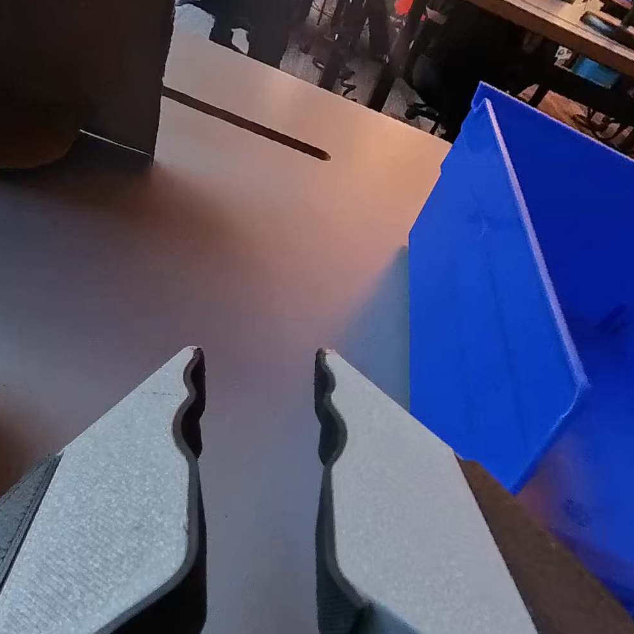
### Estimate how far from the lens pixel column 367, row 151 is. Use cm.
51.6 centimeters

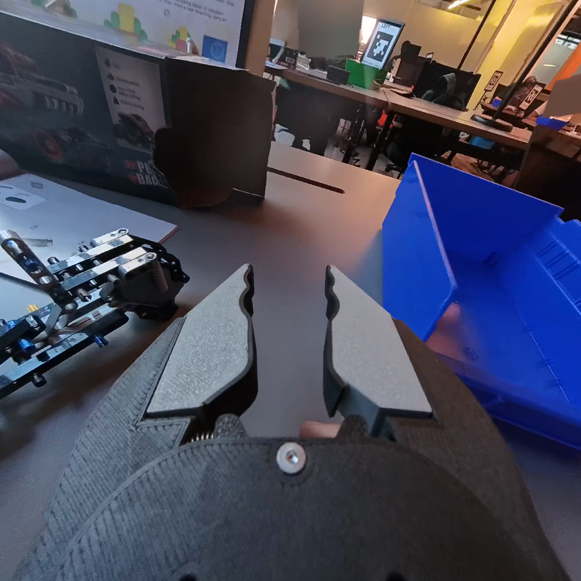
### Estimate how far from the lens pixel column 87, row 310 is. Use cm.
16.4 centimeters

